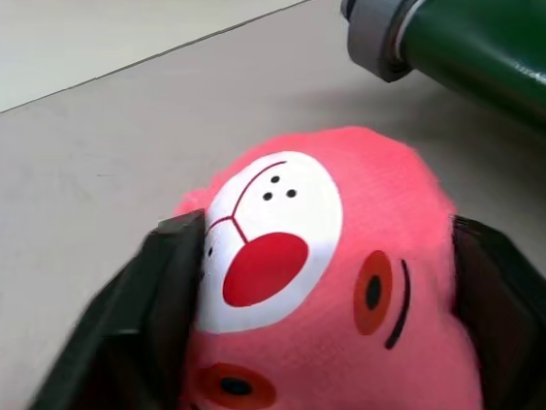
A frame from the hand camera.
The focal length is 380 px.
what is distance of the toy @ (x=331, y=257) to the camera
The camera is 2.9 inches from the toy @ (x=331, y=257).
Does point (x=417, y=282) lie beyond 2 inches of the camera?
Yes.
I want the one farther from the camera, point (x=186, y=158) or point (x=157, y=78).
It would be point (x=157, y=78).
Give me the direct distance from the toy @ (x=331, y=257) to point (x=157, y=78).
~6.3 inches
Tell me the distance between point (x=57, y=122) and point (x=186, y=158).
Around 2.6 inches.
